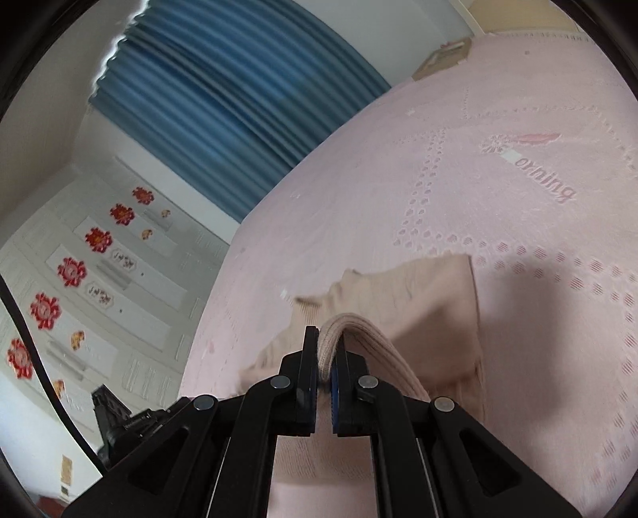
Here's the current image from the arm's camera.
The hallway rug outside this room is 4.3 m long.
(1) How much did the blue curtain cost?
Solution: I can't tell the curtain's price from a photo.
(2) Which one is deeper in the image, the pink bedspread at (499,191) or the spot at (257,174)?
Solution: The spot at (257,174)
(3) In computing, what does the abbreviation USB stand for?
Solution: Universal Serial Bus
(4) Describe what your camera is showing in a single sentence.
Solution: Black gripper jaws hold a fold of beige ribbed fabric above a pink patterned cover, with a blue curtain and a pale panelled surface decorated with red flowers in the background.
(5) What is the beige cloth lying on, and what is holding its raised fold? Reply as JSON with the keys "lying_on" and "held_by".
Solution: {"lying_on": "pink patterned cover", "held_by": "black gripper jaws"}
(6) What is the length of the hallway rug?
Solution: 4.3 m
